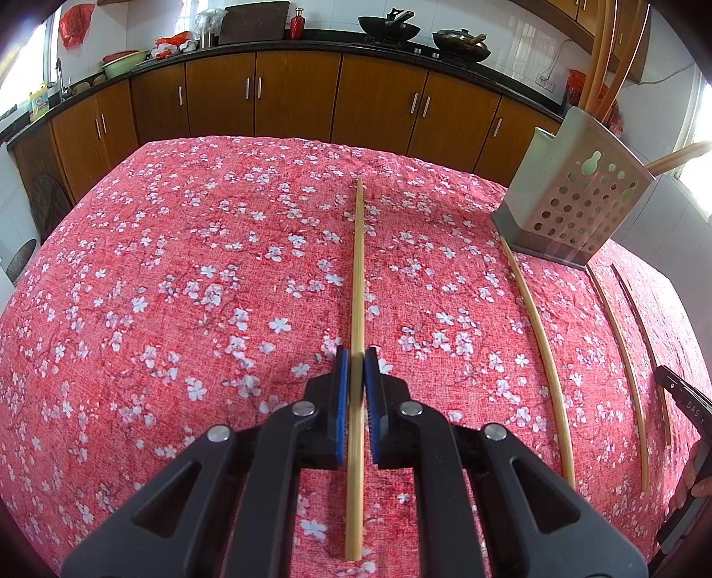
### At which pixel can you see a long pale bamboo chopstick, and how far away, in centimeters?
column 357, row 276, 16 cm

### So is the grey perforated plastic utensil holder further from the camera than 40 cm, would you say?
no

